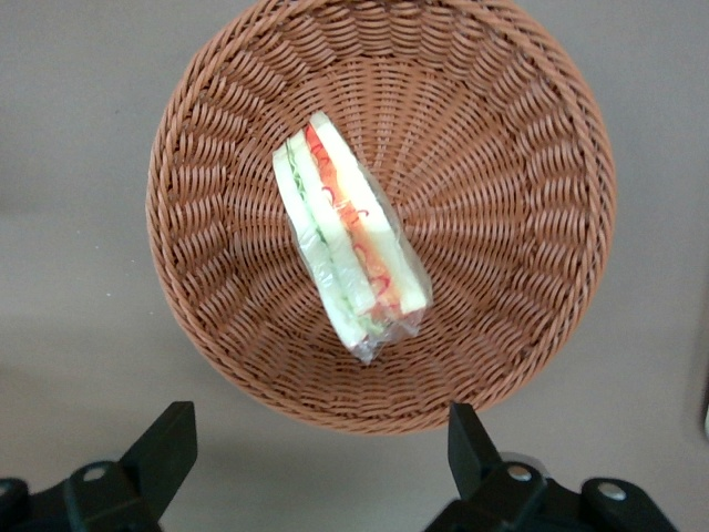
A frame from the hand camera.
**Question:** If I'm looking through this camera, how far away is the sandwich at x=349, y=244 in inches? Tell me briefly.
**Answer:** About 8.7in from the camera.

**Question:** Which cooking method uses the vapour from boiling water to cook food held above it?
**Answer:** Steaming.

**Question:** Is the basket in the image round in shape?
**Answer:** Yes, it is round.

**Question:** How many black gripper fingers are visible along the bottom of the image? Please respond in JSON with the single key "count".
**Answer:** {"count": 2}

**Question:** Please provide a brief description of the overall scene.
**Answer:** A sandwich in clear wrapping lies inside a brown woven basket on a plain grey surface. The black fingers of a gripper extend into view from the bottom of the image.

